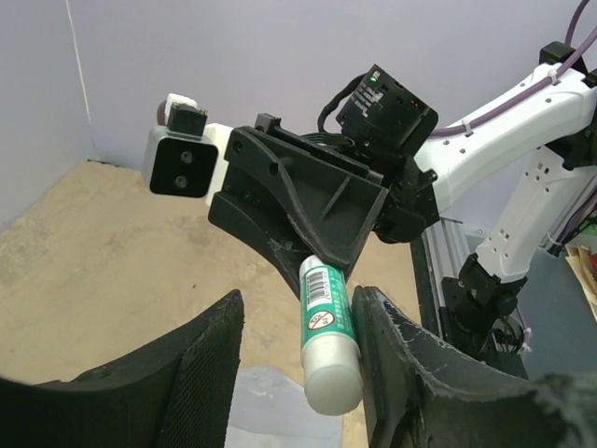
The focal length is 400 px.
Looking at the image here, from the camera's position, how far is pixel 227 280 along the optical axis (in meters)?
0.673

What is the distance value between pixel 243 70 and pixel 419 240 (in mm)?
485

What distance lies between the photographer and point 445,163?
360mm

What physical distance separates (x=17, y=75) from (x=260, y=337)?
0.555 metres

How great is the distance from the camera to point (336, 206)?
8.54 inches

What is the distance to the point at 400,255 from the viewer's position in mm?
787

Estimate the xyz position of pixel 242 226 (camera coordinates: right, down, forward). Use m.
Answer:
(-0.034, 0.001, 0.253)

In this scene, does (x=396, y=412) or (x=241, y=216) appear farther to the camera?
(x=241, y=216)

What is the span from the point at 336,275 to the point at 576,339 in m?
0.718

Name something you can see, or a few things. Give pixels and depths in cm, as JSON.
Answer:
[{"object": "glue stick", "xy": [326, 327], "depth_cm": 12.9}]

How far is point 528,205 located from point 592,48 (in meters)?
0.374

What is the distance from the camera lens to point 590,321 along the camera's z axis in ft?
2.314

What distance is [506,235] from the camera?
1.736 ft

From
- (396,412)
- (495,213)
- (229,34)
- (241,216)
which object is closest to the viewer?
(396,412)

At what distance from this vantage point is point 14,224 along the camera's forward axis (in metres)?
0.697

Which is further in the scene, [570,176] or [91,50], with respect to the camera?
[91,50]

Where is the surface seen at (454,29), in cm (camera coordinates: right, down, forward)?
(26.0, -32.3, 64.7)

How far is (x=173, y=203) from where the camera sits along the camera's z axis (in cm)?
80.4
